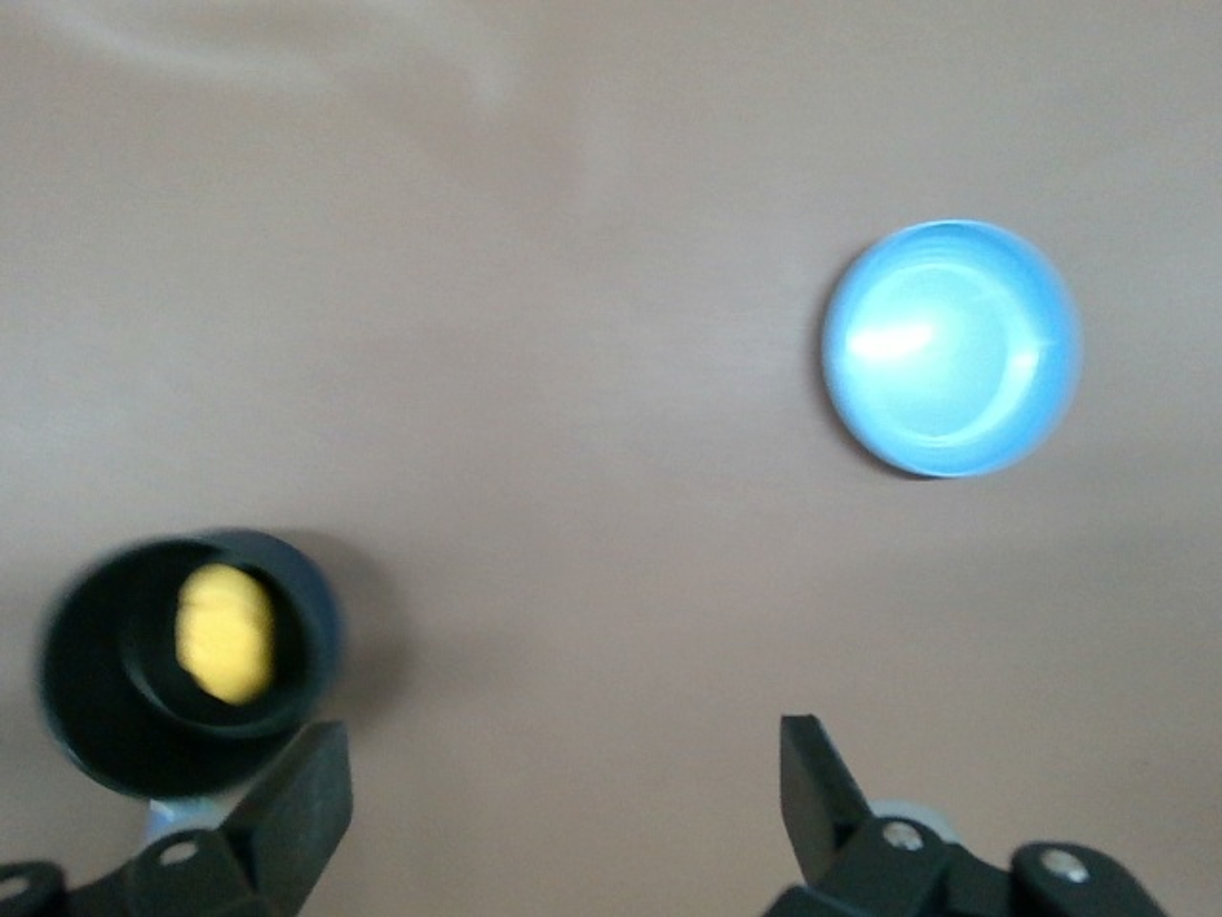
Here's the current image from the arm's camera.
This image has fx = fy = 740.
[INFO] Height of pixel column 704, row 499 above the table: 0.0 in.
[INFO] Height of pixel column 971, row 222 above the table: 0.8 in.
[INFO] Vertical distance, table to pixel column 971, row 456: 0.6 in.
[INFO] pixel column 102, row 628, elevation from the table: 1.3 in.
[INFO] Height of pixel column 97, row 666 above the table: 1.5 in.
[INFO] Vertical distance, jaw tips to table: 15.9 in.
